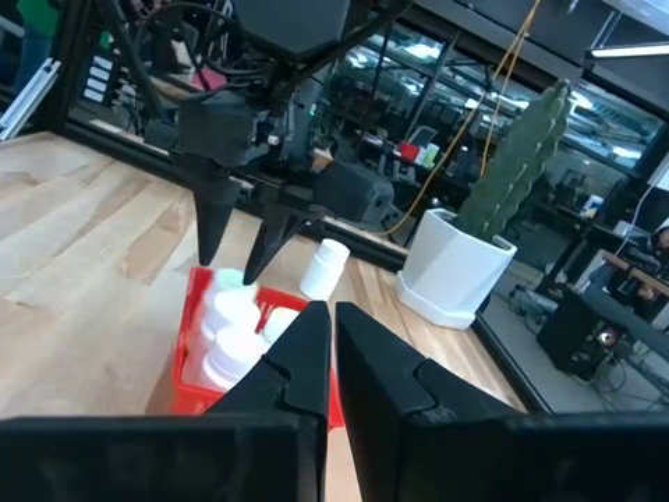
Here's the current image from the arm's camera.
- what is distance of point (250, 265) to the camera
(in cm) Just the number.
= 33.2
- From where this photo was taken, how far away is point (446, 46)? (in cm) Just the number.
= 412.4
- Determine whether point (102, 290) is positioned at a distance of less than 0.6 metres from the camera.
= Yes
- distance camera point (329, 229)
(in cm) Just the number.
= 79.7
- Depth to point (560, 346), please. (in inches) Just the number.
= 130.3
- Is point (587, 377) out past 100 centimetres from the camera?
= Yes
